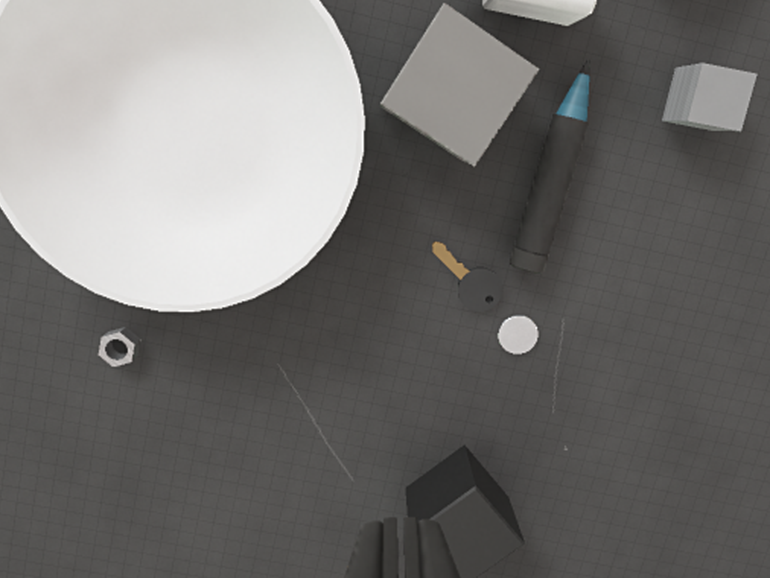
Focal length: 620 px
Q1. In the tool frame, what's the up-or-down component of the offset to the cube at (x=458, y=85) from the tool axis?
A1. Up: 78 mm

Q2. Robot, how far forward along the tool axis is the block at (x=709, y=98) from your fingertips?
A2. Approx. 193 mm

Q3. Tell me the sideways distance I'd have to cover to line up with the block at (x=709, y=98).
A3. Right: 140 mm

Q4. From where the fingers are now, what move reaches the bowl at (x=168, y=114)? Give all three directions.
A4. Left: 105 mm, up: 66 mm, forward: 209 mm

